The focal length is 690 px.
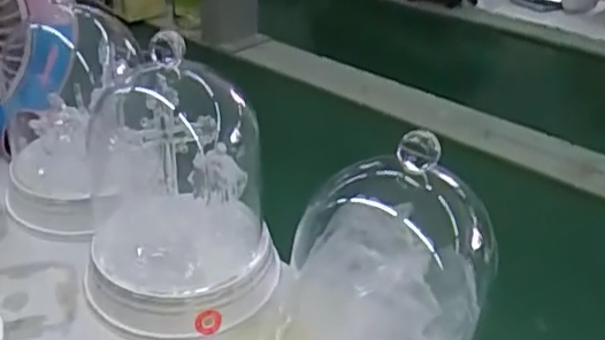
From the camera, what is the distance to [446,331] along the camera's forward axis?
0.441 meters

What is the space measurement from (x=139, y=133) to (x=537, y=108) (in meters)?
0.873

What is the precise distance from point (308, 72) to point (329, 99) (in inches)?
2.53

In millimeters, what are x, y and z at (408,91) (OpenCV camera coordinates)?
(125, -93, 826)

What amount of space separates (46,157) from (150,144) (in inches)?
5.52

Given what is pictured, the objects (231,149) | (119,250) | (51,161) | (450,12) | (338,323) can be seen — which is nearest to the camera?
(338,323)

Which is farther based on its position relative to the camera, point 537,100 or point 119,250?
point 537,100

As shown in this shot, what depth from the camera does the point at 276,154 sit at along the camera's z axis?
0.896 meters

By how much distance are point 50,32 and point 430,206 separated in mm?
367

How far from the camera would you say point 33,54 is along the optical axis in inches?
24.62

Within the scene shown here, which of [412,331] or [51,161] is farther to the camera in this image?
[51,161]

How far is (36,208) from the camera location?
597mm

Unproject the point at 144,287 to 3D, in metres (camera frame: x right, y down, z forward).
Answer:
(-0.115, 0.085, 0.492)

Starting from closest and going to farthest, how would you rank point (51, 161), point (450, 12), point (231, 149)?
1. point (231, 149)
2. point (51, 161)
3. point (450, 12)

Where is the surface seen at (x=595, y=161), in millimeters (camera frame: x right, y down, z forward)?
(299, -9, 728)

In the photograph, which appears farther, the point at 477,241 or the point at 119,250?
the point at 119,250

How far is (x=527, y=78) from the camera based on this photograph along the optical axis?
1.164 metres

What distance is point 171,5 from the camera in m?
1.030

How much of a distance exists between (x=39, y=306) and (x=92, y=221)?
0.086 metres

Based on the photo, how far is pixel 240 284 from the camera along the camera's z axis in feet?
1.632

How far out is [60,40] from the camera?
592 mm

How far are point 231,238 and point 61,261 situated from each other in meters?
0.154

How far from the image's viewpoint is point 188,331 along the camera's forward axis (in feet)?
1.590
